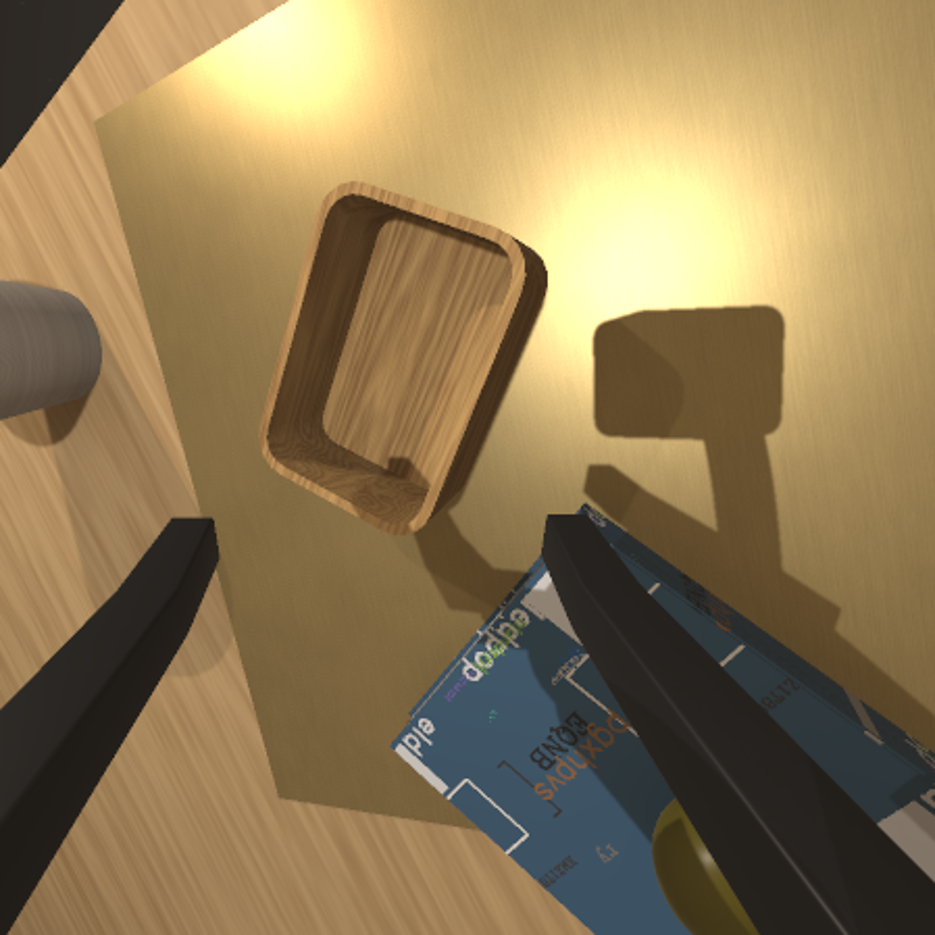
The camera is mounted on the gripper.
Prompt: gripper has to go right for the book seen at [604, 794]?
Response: yes

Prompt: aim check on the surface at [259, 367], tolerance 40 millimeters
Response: no

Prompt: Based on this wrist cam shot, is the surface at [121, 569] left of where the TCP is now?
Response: yes

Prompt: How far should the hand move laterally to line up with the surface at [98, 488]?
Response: left by 16.8 centimeters

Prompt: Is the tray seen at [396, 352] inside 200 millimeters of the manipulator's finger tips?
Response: yes

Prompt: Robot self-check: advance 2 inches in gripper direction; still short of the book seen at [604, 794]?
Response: no

